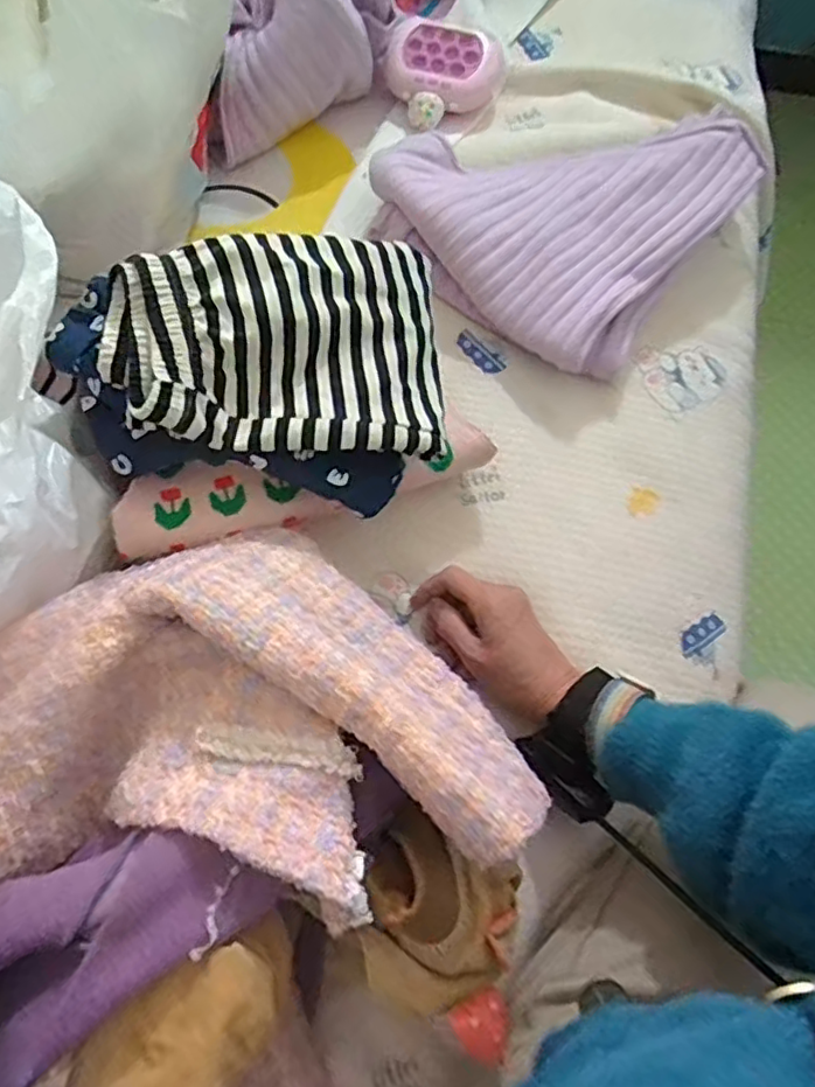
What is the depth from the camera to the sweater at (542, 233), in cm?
66.7
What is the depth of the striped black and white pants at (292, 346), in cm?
48.8
